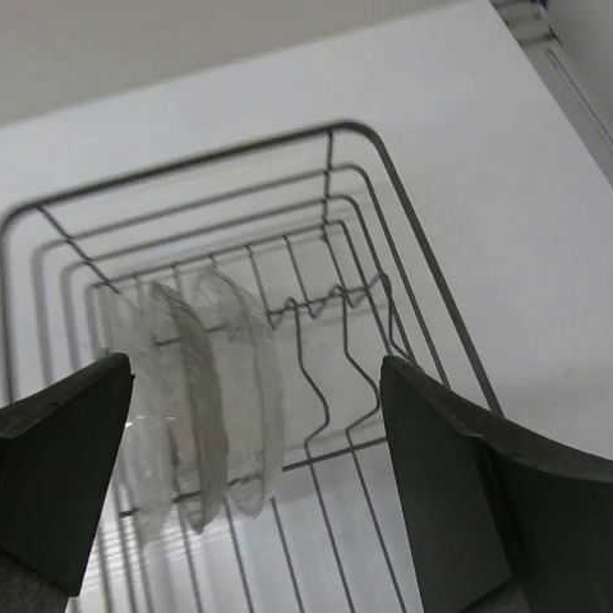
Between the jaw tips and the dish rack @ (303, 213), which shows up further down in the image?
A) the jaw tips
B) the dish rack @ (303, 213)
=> A)
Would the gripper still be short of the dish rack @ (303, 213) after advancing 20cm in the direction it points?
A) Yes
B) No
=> A)
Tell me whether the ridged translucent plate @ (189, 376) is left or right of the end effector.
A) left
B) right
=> A)
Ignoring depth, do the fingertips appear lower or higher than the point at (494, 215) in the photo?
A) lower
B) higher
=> A)
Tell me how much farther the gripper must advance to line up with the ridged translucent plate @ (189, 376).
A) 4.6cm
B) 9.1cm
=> A)
